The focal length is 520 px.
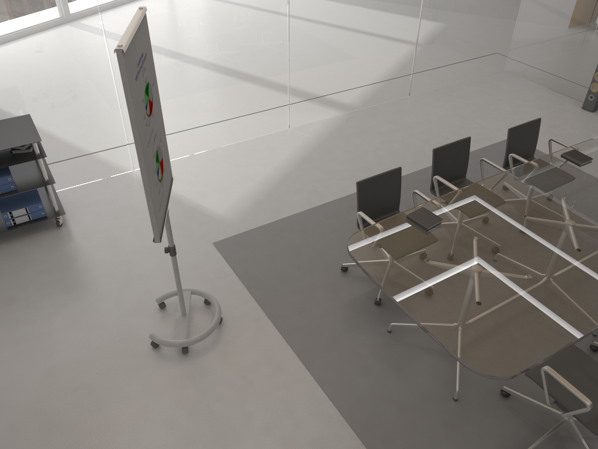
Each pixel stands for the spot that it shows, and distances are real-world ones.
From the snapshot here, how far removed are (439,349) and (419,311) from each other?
0.85 metres

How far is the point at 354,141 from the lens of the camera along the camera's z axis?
593 centimetres

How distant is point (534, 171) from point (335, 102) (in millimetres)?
2888

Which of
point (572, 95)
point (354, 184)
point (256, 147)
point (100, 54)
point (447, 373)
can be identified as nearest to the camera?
point (447, 373)

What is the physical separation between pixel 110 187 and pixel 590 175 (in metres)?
4.27

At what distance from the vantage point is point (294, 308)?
3849 mm

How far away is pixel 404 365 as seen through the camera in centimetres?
345

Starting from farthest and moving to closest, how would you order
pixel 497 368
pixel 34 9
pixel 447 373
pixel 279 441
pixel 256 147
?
pixel 256 147, pixel 34 9, pixel 447 373, pixel 279 441, pixel 497 368

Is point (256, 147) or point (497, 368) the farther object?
point (256, 147)

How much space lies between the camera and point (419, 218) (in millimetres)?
3492

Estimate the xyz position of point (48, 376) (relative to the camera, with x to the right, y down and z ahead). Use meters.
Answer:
(-1.63, 0.99, 3.36)

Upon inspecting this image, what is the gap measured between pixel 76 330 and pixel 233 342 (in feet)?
3.69

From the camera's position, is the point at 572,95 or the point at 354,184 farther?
the point at 572,95

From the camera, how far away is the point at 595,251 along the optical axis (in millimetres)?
3294

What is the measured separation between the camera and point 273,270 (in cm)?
419

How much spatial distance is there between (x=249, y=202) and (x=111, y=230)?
1.27m

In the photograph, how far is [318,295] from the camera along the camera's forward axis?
3.96 metres

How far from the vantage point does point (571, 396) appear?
9.13 feet

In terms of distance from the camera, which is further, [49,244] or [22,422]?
[49,244]

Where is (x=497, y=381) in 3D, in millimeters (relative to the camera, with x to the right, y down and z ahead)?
(1289, 1017, 3358)

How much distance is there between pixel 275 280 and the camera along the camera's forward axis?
13.4ft

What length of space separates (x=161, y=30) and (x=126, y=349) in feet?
9.58

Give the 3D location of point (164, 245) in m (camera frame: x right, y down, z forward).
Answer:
(-1.15, 0.18, 4.43)
